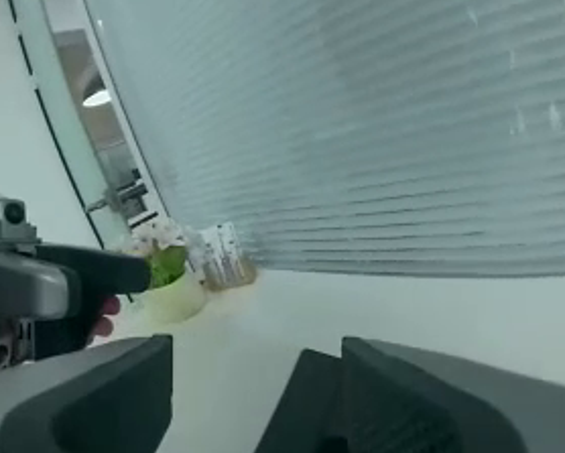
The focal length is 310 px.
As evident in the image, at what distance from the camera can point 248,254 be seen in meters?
0.76

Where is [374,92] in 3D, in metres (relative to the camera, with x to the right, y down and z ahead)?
(0.135, -0.187, 0.403)

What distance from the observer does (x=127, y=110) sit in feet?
2.54

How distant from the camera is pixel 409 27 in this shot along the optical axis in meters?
0.33

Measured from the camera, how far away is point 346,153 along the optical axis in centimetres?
48.0

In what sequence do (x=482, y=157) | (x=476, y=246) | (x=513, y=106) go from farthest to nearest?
(x=476, y=246) > (x=482, y=157) > (x=513, y=106)

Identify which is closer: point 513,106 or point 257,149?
point 513,106

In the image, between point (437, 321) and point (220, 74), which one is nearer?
point (437, 321)

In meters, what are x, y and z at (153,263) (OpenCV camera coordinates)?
(-0.251, 0.076, 0.572)

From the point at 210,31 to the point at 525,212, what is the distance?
0.60 m

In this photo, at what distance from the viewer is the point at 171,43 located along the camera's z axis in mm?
564

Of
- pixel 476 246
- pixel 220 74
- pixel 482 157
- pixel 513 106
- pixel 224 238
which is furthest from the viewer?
pixel 224 238

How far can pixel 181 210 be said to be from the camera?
2.751ft

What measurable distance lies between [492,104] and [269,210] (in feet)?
1.46

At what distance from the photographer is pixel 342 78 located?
419mm

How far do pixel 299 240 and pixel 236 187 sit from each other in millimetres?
181

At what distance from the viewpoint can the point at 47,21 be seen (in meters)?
0.63

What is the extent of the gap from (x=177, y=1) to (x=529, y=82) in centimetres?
62.0

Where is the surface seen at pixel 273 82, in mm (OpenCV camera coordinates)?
(-13, -245, 486)

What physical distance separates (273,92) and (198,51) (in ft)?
0.65

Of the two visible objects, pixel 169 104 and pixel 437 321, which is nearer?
pixel 437 321

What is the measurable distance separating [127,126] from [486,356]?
94.4cm

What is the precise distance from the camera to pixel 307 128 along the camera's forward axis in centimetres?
49.6
